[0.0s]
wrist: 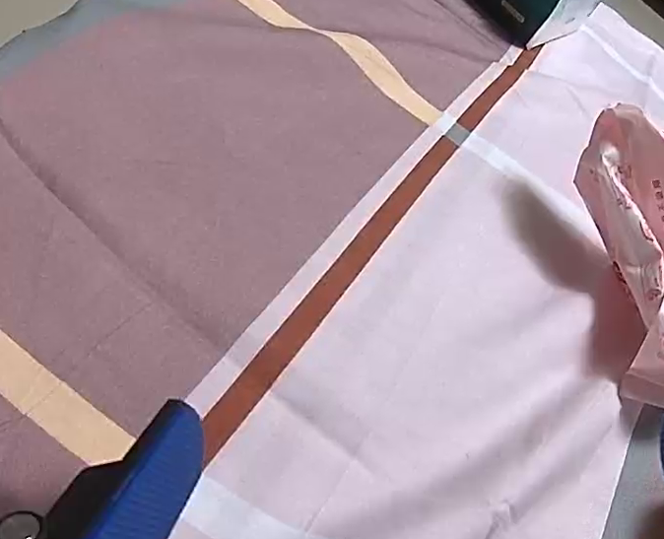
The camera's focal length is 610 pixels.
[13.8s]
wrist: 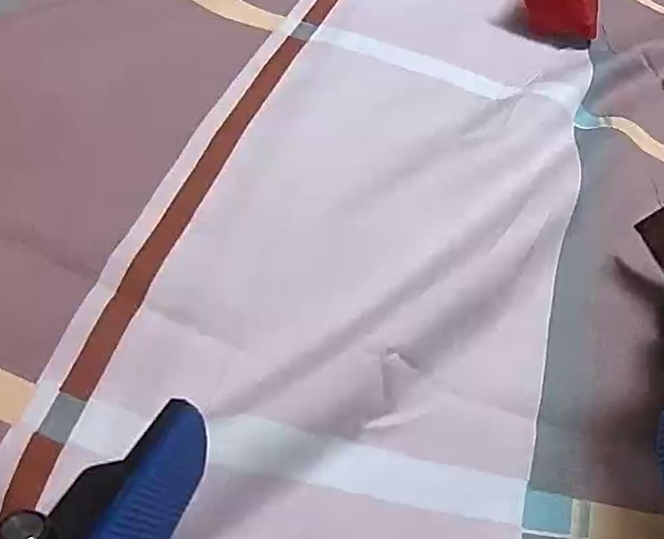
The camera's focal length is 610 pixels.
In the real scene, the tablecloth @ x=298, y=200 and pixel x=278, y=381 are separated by 0.072 metres, point to point.
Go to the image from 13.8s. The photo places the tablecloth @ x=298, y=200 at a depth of 0.222 metres.
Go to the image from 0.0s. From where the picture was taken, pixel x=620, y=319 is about 0.260 metres away.
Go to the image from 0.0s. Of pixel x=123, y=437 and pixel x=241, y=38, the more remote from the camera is pixel x=241, y=38.
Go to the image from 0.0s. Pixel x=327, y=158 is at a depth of 0.243 metres.
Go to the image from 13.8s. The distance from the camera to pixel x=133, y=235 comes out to 0.200 metres.
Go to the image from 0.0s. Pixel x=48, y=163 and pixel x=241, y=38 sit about 0.109 metres from each other.
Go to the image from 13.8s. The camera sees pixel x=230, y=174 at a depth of 0.222 metres.
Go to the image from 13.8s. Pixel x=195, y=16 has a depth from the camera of 0.268 metres.
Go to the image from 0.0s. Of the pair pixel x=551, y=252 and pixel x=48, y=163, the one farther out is pixel x=551, y=252.
